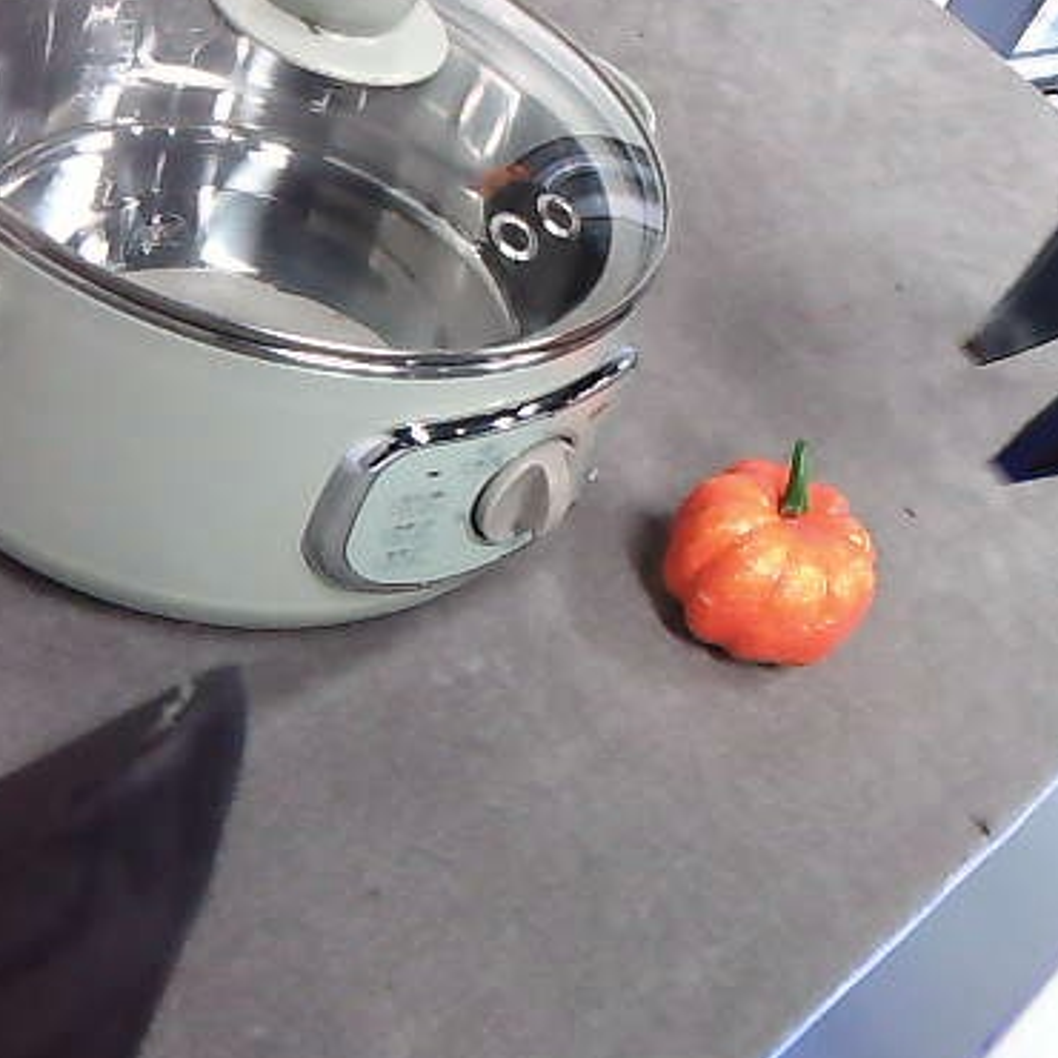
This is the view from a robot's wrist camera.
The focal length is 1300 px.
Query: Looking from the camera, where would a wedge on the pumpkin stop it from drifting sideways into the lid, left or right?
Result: left
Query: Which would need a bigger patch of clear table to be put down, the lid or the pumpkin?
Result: the lid
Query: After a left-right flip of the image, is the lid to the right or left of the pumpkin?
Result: right
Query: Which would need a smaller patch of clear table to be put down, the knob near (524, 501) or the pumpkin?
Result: the knob
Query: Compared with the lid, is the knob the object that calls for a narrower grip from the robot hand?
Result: yes
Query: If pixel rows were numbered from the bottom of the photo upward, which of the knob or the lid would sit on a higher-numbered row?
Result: the lid
